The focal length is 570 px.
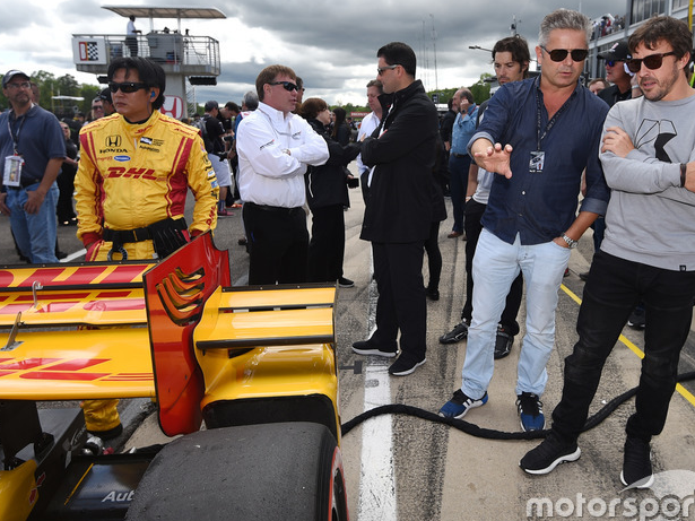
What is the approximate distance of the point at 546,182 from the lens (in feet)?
9.57

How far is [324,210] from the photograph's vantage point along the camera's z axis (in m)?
5.22

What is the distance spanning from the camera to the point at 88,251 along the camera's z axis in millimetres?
3215

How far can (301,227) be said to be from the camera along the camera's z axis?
4.40 meters

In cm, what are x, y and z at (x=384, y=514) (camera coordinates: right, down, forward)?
(17, 113, 254)

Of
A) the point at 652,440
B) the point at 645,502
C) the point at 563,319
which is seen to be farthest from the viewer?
the point at 563,319

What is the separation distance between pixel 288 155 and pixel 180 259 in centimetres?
248

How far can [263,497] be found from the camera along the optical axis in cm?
129

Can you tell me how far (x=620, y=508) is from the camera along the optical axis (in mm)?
2569

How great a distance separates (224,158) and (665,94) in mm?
9872

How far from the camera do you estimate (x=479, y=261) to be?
10.5 ft

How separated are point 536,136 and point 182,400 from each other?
2.20 m

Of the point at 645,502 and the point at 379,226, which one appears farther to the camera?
the point at 379,226

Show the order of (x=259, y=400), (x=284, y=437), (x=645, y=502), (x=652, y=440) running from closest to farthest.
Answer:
1. (x=284, y=437)
2. (x=259, y=400)
3. (x=645, y=502)
4. (x=652, y=440)

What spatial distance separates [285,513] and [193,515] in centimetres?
20

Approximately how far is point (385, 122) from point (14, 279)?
99.1 inches

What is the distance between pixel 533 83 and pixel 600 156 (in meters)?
0.64

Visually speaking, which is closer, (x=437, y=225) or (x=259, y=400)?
(x=259, y=400)

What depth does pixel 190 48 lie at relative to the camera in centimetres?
3015

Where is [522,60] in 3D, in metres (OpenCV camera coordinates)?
(1.34, -1.53, 4.36)

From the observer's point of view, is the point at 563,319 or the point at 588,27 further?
the point at 563,319

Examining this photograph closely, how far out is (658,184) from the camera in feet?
7.65

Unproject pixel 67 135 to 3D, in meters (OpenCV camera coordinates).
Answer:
(-5.66, -2.53, 11.47)
